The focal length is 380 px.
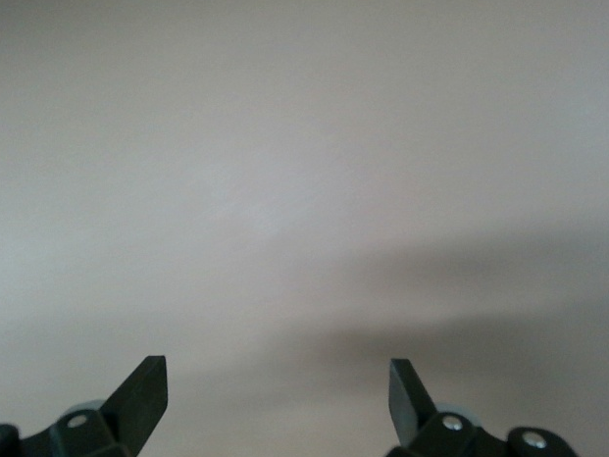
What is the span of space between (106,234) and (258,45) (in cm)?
18.1

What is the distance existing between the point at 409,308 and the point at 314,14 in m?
0.211

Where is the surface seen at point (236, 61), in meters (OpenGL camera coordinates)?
(-0.048, 0.119, -0.269)

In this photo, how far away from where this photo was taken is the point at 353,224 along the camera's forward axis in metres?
0.258

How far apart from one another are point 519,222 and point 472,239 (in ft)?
0.101

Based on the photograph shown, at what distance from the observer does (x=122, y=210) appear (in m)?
0.287

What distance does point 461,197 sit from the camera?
0.805 feet

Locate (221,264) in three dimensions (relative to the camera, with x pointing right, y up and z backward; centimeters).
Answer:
(-6.0, -2.6, -27.5)

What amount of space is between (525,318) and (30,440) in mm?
255

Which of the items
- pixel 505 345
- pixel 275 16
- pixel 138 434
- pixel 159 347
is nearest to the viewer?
pixel 138 434

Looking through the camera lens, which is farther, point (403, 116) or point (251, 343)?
point (251, 343)

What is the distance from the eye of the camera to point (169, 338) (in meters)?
0.283

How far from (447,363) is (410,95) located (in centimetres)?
17.9

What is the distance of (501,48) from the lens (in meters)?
0.239

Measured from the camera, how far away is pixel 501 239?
24.2cm

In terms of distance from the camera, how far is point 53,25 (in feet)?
0.965

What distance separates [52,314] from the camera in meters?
0.300

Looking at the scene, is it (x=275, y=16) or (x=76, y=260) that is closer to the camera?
(x=275, y=16)

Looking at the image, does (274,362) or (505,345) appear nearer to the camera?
(505,345)

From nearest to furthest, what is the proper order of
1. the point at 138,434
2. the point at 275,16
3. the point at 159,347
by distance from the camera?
1. the point at 138,434
2. the point at 275,16
3. the point at 159,347

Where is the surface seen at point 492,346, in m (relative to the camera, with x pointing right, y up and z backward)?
(0.122, -0.077, -0.244)

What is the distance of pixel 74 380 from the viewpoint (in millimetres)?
298

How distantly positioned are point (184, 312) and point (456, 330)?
191mm
